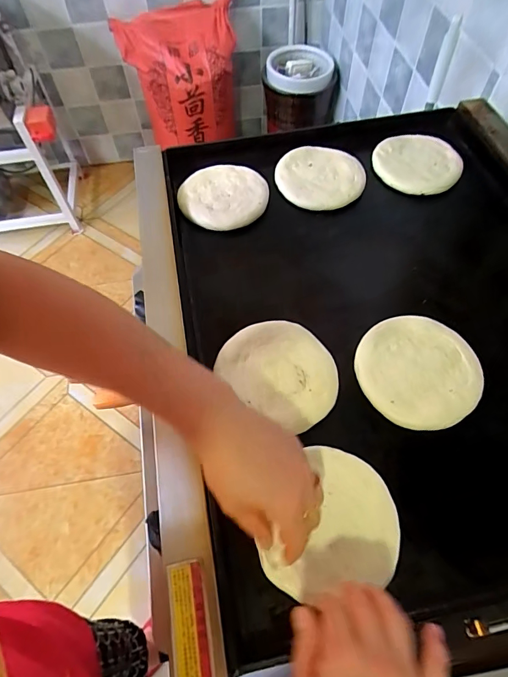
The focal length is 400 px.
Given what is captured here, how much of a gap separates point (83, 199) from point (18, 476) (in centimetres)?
125.6

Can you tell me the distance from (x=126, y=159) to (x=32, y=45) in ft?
1.814

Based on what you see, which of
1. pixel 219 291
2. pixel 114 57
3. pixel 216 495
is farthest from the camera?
pixel 114 57

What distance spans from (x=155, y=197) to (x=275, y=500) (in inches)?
22.38

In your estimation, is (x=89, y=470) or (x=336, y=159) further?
(x=89, y=470)

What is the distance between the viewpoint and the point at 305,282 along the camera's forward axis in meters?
0.527

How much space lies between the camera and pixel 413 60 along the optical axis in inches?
45.60

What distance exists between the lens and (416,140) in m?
0.644

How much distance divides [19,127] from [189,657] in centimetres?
154.9

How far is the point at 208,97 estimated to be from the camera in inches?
61.42

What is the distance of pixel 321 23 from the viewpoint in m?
1.773

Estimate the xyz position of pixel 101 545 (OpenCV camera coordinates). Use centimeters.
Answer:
(-42.7, 58.0, 113.4)

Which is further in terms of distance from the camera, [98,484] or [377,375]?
[98,484]

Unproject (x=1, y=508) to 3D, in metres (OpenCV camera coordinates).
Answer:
(-0.742, 0.500, 1.189)

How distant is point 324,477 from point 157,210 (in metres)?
0.539

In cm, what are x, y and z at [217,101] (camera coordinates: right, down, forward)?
(-14.2, -93.7, 160.2)

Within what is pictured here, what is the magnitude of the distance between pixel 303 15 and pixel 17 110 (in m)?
1.360

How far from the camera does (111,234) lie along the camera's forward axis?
175.8 cm

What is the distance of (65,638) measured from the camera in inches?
19.66

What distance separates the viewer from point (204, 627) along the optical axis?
31.1cm

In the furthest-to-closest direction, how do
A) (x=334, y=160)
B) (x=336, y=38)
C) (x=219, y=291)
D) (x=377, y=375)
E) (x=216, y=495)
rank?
(x=336, y=38), (x=334, y=160), (x=219, y=291), (x=377, y=375), (x=216, y=495)

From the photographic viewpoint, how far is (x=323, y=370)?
444 mm

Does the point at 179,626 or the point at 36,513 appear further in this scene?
the point at 36,513
